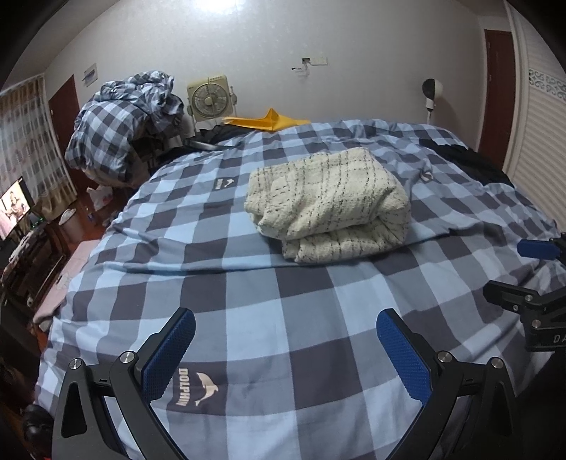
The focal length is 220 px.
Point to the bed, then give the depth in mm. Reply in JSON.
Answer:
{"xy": [247, 304], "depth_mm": 287}

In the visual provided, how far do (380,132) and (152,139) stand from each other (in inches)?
57.55

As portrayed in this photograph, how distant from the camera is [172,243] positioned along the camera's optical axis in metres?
0.377

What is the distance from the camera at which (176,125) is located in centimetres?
112.0

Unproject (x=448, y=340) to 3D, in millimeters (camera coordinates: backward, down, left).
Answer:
(-206, 124, -210)

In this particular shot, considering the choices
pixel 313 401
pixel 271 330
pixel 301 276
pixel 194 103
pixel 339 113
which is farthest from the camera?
pixel 339 113

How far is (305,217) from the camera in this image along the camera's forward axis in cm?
30.5

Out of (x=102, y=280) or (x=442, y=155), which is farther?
(x=442, y=155)

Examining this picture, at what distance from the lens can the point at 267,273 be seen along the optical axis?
1.056 ft

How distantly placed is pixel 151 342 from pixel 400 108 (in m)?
2.473

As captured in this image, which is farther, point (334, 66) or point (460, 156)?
point (334, 66)

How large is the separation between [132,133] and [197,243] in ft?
3.820

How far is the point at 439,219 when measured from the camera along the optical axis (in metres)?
0.379

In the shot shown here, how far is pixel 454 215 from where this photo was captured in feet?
1.214

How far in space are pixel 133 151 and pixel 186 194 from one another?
101.1 centimetres

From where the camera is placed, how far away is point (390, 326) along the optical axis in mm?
90

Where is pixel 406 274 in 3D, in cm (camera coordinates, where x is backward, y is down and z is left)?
(-29.7, 4.4, -18.3)

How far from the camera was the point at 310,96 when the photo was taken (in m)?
1.673
